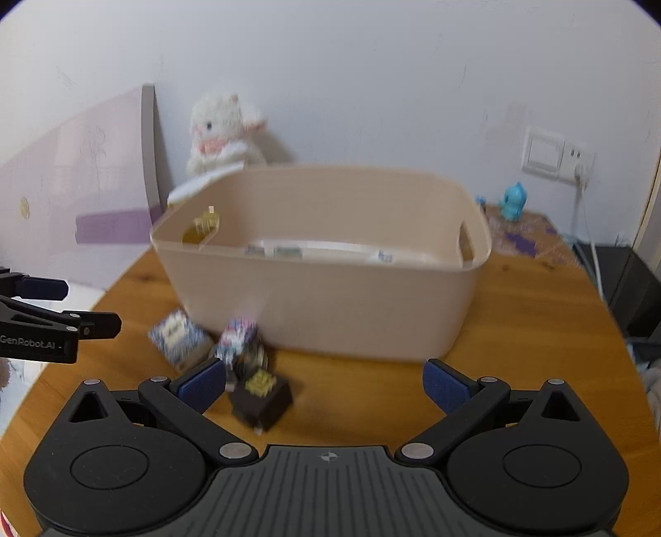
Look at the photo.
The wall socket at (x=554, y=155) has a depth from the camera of 0.46 metres.
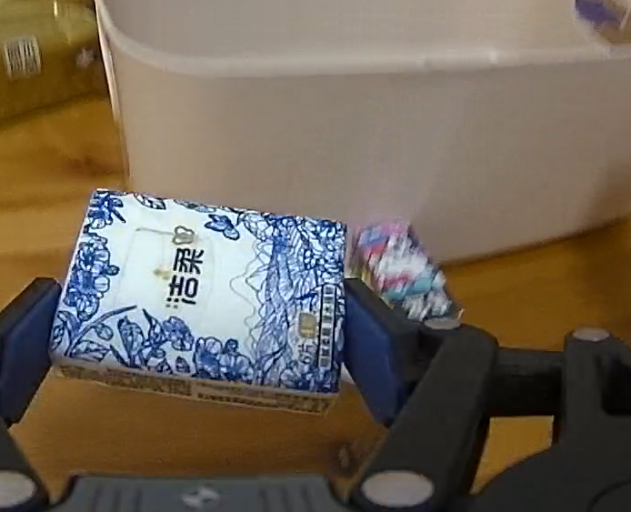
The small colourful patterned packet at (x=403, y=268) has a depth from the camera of 0.26 metres.
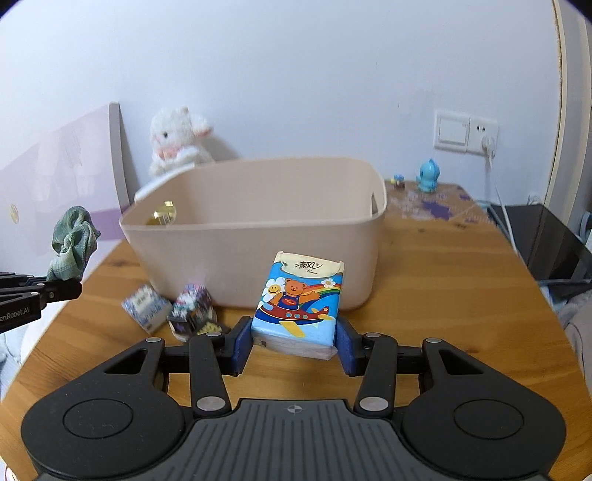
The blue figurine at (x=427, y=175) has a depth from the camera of 0.54 metres.
